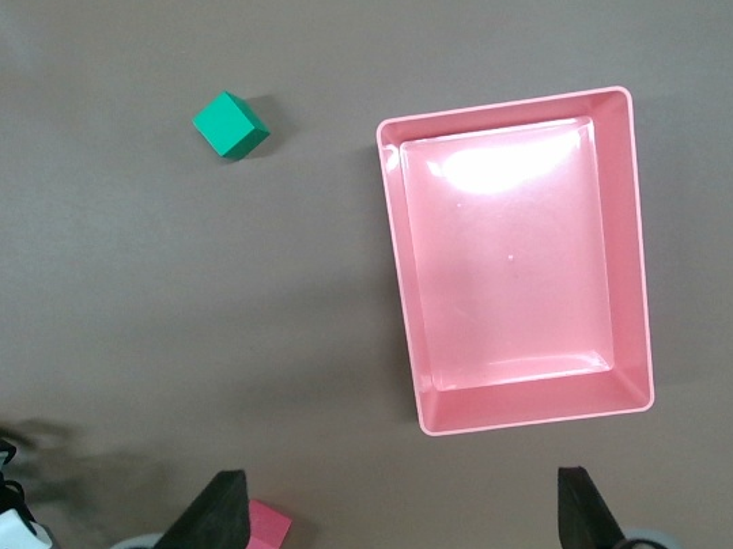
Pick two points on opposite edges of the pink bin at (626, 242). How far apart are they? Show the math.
True size ≈ 32.5 cm
Opposite edges: (501, 103), (547, 422)
Size in pixels = √((547 - 501)² + (422 - 103)²) = 322 px
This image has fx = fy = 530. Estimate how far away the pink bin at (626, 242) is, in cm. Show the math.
Depth = focal length · true size / size in pixels = 530 · 32.5 / 322 = 53.5 cm
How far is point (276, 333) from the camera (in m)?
0.636
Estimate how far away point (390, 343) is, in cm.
63.3
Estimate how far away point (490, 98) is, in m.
0.583
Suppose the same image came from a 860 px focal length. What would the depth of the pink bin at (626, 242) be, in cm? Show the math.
Depth = focal length · true size / size in pixels = 860 · 32.5 / 322 = 86.8 cm
